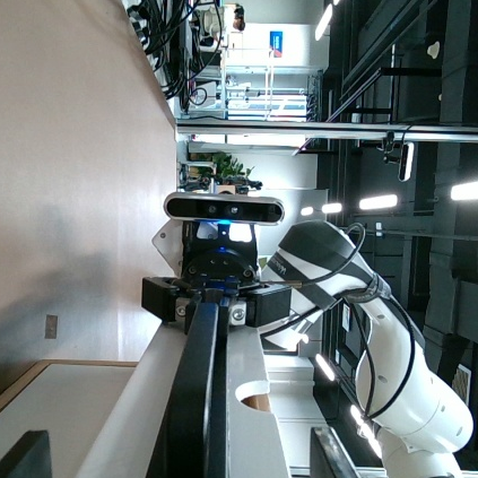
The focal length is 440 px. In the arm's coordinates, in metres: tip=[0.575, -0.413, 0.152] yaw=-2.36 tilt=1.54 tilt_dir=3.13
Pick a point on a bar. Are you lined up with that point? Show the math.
Bar: at (201, 392)
Spot straight below the gripper: (182, 437)
Gap right in the image ~ 0.008 m
Gap up in the image ~ 0.020 m
Image right, in the arm's axes = (cos(yaw), sin(yaw)) = (cos(-2.36), sin(-2.36)) = (-0.710, -0.704)
Image up, in the arm's axes = (-sin(yaw), cos(yaw)) = (0.704, -0.710)
Move = gap right * image right + gap up * image up = 0.008 * (-0.710, -0.704) + 0.020 * (0.704, -0.710) = (0.008, -0.020) m
Target = tip + move = (0.575, -0.413) + (0.008, -0.020) = (0.583, -0.433) m
Length of the move = sqrt(0.008**2 + (-0.020)**2) = 0.022 m
Lined up (within 0.02 m)? 0.022 >= 0.02, so no
